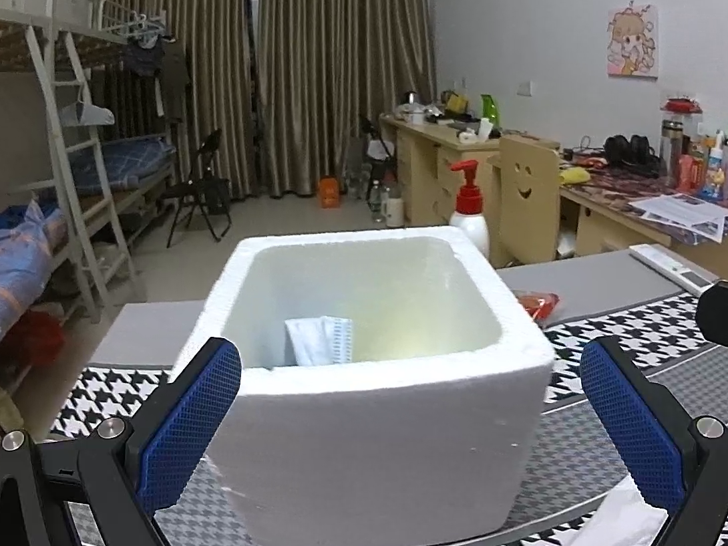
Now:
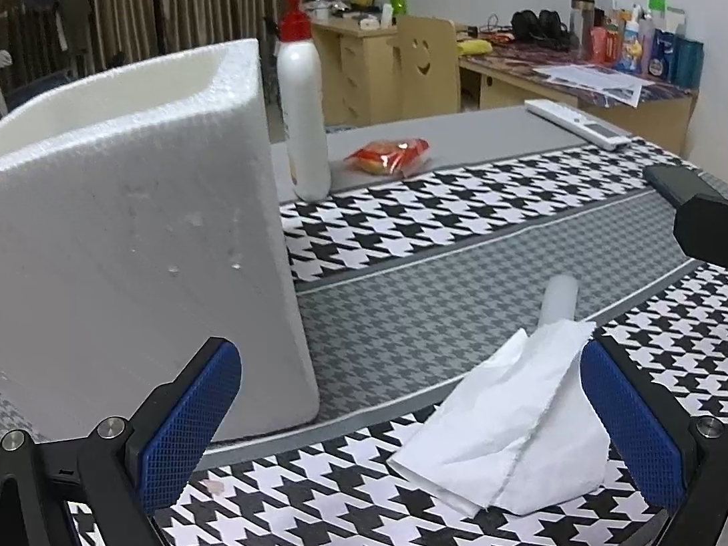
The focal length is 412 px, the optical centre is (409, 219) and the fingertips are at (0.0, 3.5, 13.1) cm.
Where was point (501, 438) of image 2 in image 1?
[636, 536]
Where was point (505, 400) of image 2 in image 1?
[639, 512]
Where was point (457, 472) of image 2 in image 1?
out of view
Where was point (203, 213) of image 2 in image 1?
[509, 419]
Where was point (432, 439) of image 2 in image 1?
[591, 539]
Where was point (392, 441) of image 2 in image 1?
[554, 542]
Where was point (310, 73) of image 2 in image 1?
[483, 241]
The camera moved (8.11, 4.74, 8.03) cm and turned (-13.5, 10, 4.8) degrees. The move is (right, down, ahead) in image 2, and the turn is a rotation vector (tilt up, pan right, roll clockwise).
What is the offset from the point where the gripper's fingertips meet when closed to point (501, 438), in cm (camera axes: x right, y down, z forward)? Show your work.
In image 1: (636, 536)
Lens distortion: too large to triangulate
Estimated depth ≈ 15.0 cm
Right of the camera ≈ 3.8 cm
Down from the camera ≈ 9.0 cm
From the fingertips = (right, down, depth) - fingertips = (3.8, 9.0, 15.0) - (0.0, 3.5, 13.1) = (3.8, 5.5, 1.9) cm
If I closed now, would that point be between the fingertips? no
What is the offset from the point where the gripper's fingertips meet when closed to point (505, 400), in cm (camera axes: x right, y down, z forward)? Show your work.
In image 1: (639, 512)
Lens distortion: too large to triangulate
Estimated depth ≈ 16.0 cm
Right of the camera ≈ 4.1 cm
Down from the camera ≈ 7.7 cm
From the fingertips = (right, down, depth) - fingertips = (4.1, 7.7, 16.0) - (0.0, 3.5, 13.1) = (4.1, 4.2, 2.9) cm
If I closed now, would that point be between the fingertips? no
